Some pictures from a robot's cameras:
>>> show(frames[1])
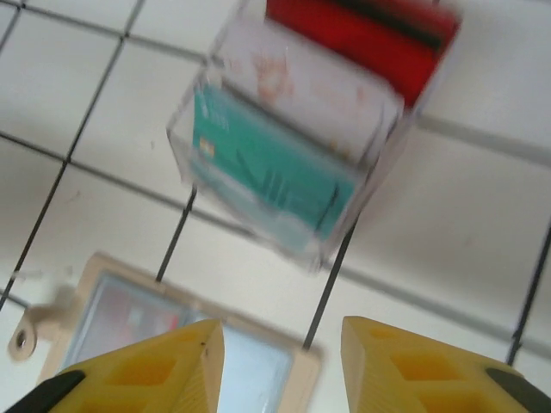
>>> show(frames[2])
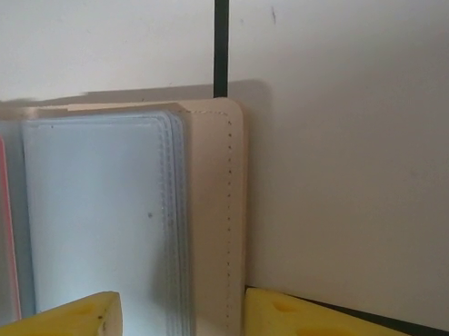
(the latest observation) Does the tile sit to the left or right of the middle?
Left.
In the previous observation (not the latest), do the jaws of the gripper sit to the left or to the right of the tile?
Right.
